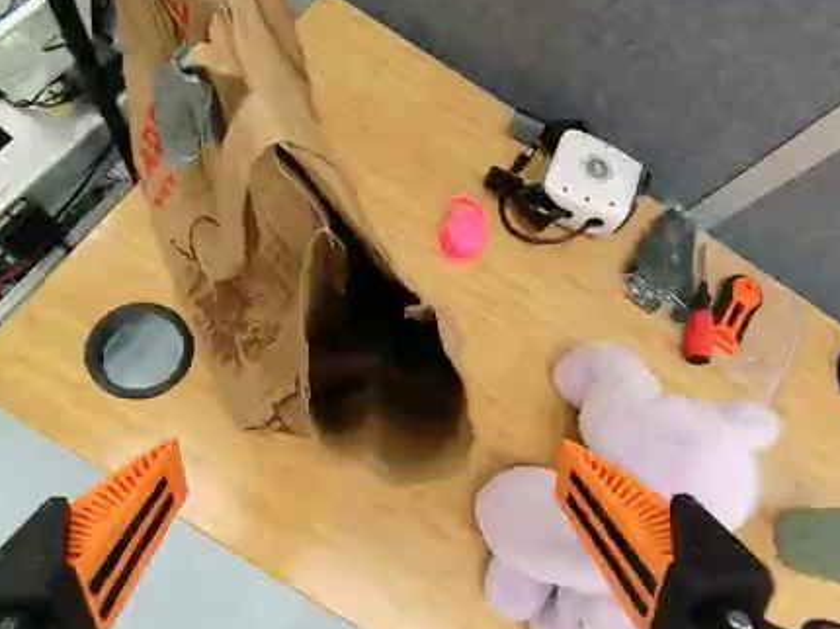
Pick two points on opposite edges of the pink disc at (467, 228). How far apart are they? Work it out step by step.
True size ≈ 5.5 cm
Endpoints: (440, 228), (489, 228)
Size in pixels = 489 − 440 = 49 px
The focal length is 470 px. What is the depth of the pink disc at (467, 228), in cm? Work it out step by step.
Distance = focal length × true size ÷ size in pixels = 470 × 5.5 ÷ 49 = 52.8 cm
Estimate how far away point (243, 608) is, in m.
1.015
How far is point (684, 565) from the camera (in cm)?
11.3
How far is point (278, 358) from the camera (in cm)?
36.2
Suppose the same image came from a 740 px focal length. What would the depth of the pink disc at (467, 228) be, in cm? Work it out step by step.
Distance = focal length × true size ÷ size in pixels = 740 × 5.5 ÷ 49 = 83.1 cm
